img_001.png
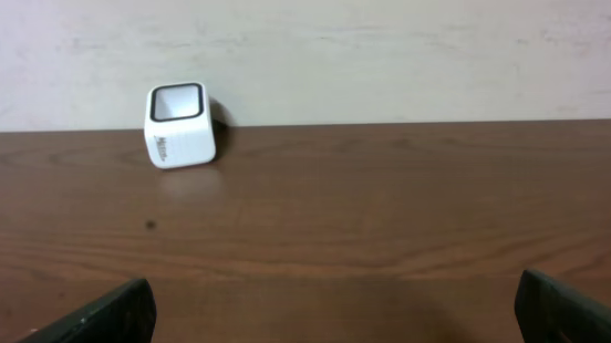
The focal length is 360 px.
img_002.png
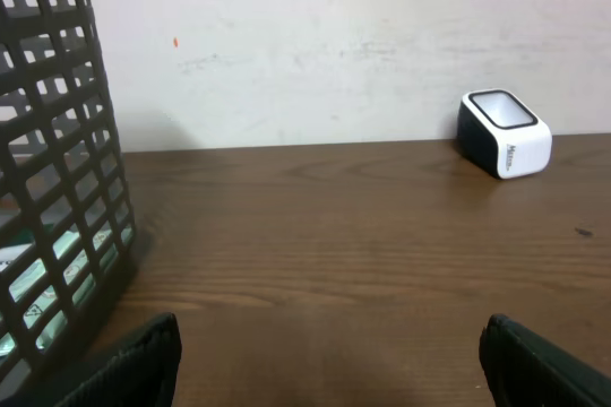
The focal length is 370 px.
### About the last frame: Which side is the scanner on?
right

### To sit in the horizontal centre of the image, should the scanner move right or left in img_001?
right

